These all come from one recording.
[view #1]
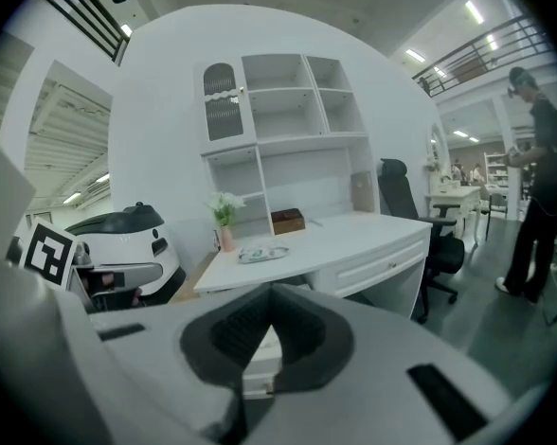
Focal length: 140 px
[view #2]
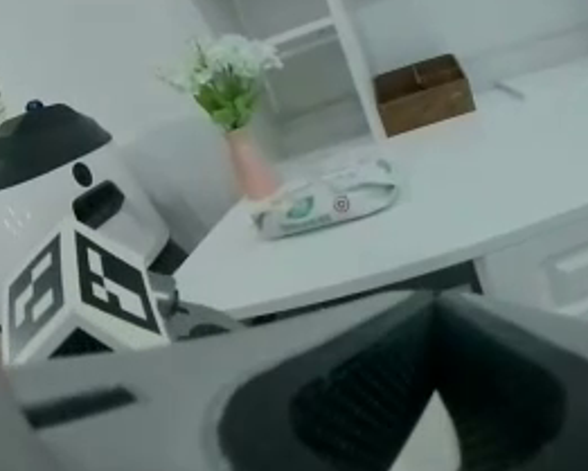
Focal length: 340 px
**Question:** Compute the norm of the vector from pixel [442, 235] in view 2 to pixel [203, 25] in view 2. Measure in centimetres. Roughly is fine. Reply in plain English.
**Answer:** Pixel [442, 235] in view 2 and pixel [203, 25] in view 2 sit about 60 centimetres from each other.

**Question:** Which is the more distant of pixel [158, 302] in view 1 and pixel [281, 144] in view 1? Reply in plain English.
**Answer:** Of pixel [158, 302] in view 1 and pixel [281, 144] in view 1, the one farther from the camera is pixel [281, 144] in view 1.

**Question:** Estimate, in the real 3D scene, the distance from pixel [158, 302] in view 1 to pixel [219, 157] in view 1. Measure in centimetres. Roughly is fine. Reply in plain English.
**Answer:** The segment joining pixel [158, 302] in view 1 and pixel [219, 157] in view 1 has a length of 77 centimetres.

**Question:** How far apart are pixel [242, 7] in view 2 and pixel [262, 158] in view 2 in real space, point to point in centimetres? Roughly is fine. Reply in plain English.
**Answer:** A straight line from pixel [242, 7] in view 2 to pixel [262, 158] in view 2 would be 41 centimetres long.

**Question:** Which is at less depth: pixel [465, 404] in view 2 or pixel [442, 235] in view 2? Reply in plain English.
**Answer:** Measured from the camera, the closer of pixel [465, 404] in view 2 and pixel [442, 235] in view 2 is pixel [465, 404] in view 2.

